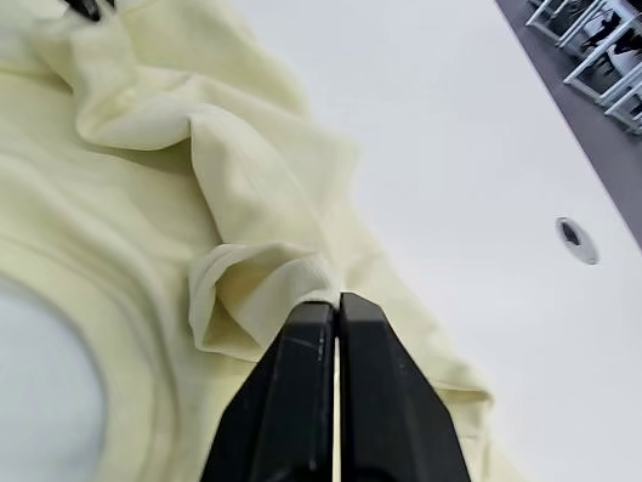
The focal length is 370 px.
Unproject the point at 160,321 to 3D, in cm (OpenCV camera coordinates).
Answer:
(-6.4, 3.2, 14.8)

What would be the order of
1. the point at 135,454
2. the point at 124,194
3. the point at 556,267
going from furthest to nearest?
the point at 556,267 > the point at 124,194 > the point at 135,454

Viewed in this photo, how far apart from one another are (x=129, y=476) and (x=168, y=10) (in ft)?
0.77

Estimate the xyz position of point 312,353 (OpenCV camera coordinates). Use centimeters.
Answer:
(-0.2, 2.2, 6.9)

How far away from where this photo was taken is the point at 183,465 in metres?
0.13

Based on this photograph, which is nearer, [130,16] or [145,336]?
[145,336]

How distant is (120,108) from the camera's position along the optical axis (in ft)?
0.62

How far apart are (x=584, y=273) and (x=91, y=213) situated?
1.260ft

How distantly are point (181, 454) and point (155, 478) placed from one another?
1.0cm

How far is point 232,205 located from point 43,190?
0.242ft

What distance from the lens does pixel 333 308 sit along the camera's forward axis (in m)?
0.09

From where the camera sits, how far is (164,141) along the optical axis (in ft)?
0.61

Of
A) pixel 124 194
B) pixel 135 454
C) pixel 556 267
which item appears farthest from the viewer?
pixel 556 267

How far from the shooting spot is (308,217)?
0.601 ft

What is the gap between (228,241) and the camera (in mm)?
171

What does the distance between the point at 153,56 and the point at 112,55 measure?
34 millimetres

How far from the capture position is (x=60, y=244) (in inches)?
6.02

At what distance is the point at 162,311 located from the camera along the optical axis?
148mm

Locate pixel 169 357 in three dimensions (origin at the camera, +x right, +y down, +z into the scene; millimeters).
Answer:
(-59, 45, 143)

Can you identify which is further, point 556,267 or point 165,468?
point 556,267

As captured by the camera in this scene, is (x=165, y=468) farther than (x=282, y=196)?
No

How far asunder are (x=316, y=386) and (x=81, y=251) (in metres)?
0.13

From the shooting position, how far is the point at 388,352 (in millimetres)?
69
